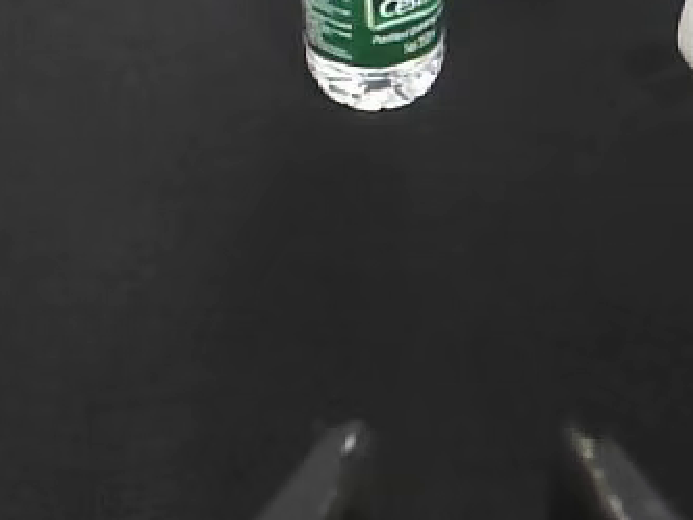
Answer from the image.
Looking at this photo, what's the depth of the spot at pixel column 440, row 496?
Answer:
305 mm
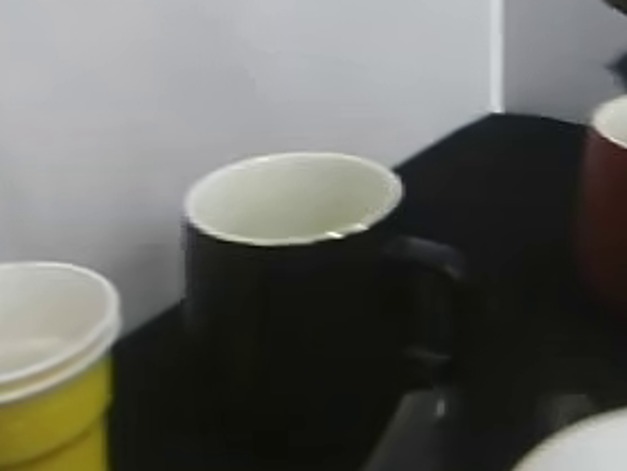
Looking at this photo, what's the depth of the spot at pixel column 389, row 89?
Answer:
634 mm
